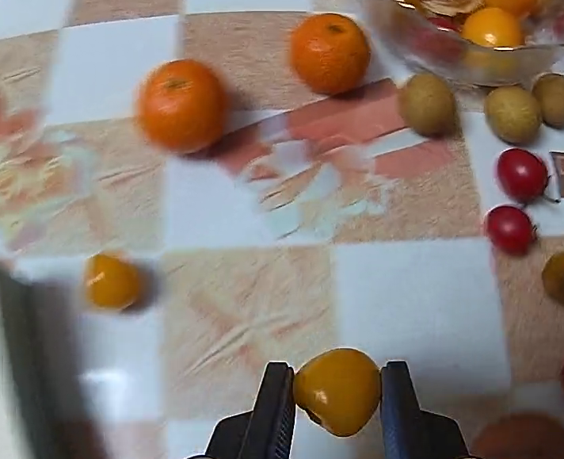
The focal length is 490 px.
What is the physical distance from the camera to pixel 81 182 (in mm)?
199

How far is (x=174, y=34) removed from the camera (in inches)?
9.06

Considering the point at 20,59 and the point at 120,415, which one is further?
the point at 20,59

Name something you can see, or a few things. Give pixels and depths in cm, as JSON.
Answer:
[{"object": "small yellow-orange fruit", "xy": [337, 389], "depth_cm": 10.8}]

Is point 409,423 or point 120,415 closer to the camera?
point 409,423

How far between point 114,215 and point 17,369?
74mm

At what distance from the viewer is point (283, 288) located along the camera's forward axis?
7.23 inches

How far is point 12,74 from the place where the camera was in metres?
0.222

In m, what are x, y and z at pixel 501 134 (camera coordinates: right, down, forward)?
(0.098, -0.044, 0.202)

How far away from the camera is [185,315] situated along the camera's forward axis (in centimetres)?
17.9

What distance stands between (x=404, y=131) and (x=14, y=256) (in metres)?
0.179

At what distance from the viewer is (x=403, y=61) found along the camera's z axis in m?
0.227

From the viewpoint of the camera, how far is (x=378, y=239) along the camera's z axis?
192 mm

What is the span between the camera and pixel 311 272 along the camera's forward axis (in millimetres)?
186

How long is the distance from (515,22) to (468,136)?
61 millimetres

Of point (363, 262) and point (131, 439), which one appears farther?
point (363, 262)

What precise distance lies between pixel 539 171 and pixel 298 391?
0.463 ft

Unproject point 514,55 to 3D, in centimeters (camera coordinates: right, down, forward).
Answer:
(9.5, -7.4, 17.8)
